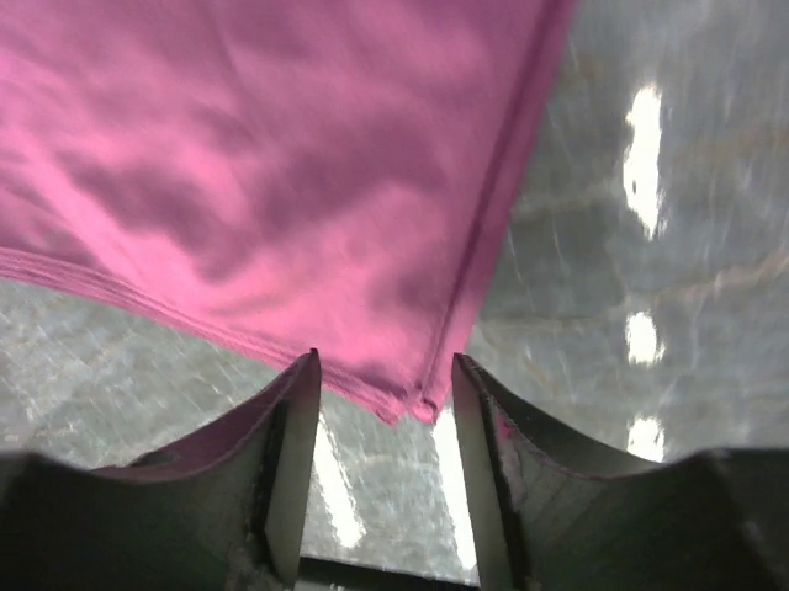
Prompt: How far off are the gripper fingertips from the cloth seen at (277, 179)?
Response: 7.2cm.

